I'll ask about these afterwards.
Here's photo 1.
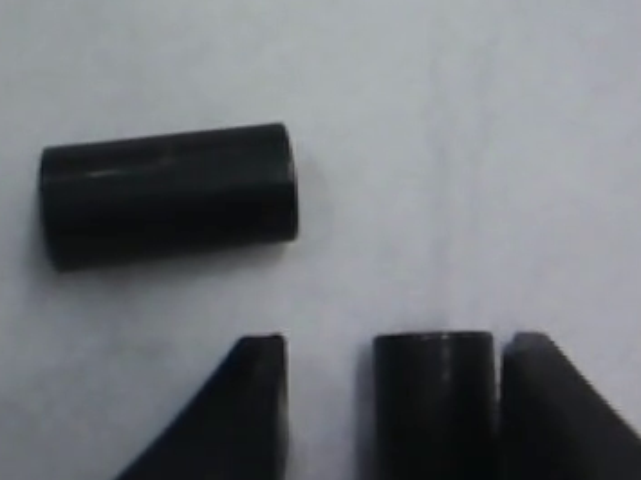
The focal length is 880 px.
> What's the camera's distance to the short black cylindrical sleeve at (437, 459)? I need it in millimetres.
About 130 mm.
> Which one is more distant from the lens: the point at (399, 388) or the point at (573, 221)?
the point at (573, 221)
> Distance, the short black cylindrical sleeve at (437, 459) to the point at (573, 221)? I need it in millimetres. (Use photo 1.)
It's about 50 mm.
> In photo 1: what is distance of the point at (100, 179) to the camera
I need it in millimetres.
Depth: 129 mm.
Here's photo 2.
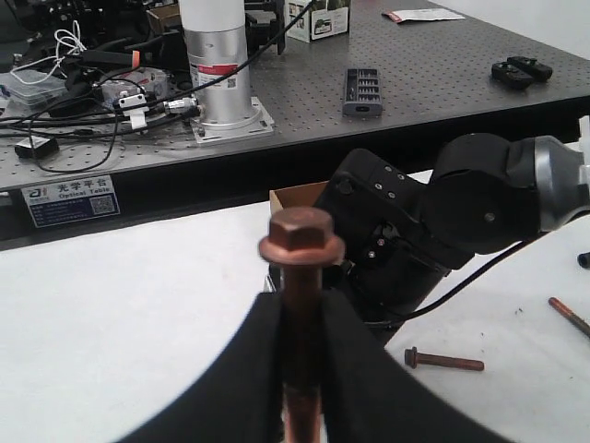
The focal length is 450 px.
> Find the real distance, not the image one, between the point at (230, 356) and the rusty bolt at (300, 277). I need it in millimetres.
It's about 23 mm.
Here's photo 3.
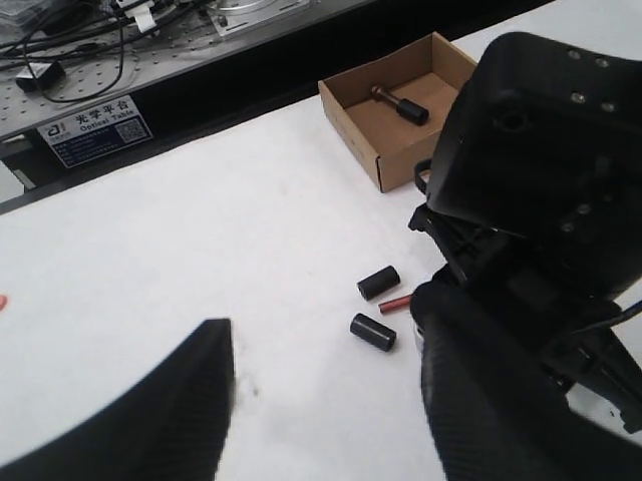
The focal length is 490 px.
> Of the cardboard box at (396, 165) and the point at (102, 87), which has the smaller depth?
Looks like the cardboard box at (396, 165).
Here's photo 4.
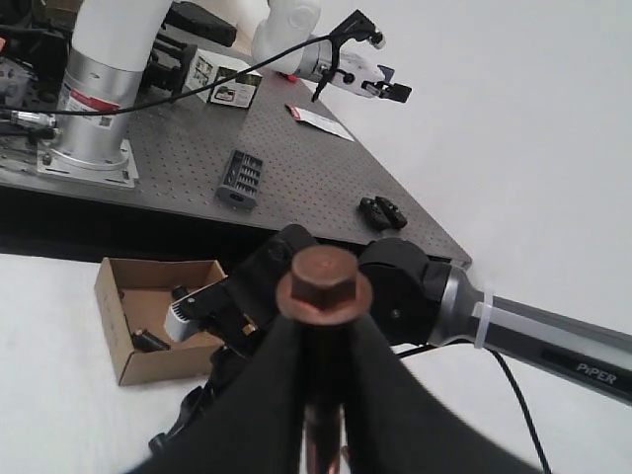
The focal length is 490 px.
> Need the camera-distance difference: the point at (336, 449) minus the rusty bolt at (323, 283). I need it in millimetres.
by 24 mm
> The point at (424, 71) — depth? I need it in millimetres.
Close to 1274 mm.
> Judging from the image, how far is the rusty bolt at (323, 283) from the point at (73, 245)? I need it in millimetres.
Roughly 657 mm.
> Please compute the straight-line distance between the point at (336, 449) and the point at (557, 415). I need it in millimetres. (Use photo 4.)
Straight line: 845 mm.
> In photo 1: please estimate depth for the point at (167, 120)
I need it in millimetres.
145 mm from the camera.
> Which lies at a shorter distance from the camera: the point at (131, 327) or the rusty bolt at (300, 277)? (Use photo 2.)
The rusty bolt at (300, 277).
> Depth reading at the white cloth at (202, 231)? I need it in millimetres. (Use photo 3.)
Estimated at 502 mm.
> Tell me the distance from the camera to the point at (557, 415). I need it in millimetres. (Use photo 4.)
It's about 810 mm away.
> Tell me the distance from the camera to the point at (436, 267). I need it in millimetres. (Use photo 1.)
Maybe 150 mm.
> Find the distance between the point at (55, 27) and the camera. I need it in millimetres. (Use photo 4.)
Its depth is about 805 mm.
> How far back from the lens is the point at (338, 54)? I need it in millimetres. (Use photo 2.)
Estimated at 1055 mm.
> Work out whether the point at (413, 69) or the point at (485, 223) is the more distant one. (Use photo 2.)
It would be the point at (413, 69).
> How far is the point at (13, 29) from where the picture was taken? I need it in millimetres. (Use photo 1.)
Estimated at 143 mm.
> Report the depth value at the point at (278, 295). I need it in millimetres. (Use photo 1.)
About 146 mm from the camera.
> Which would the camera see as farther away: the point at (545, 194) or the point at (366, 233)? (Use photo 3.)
The point at (366, 233) sits farther back.
